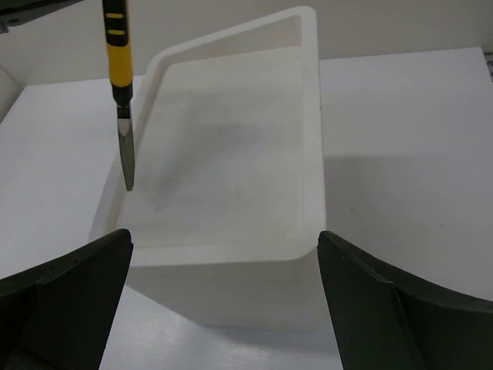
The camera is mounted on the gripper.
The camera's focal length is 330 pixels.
Looking down the gripper's axis, the fingertips are behind the tray at (236, 157) by 13.0cm.
Measured against the claw, the pliers at (119, 74) lies left.
Laterally, the tray at (236, 157) lies away from the gripper tips by 0.6cm right.
The remaining forward travel before the fingers are even with the pliers at (119, 74) is 10.6cm.
